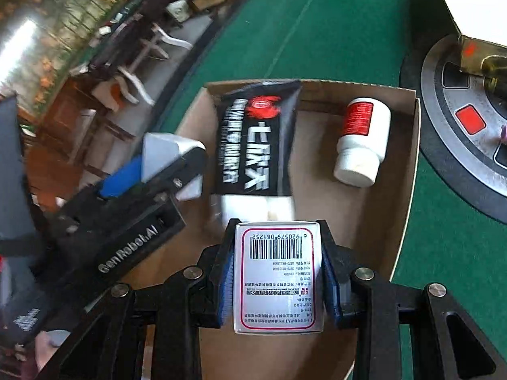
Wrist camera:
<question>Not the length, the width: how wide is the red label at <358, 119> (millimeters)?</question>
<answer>18mm</answer>
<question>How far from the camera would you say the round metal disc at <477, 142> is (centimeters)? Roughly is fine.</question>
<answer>14cm</answer>
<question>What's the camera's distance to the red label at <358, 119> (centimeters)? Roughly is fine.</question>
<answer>15cm</answer>
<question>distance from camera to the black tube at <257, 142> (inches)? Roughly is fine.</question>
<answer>6in</answer>
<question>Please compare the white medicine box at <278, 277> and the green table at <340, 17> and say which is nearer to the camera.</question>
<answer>the white medicine box</answer>
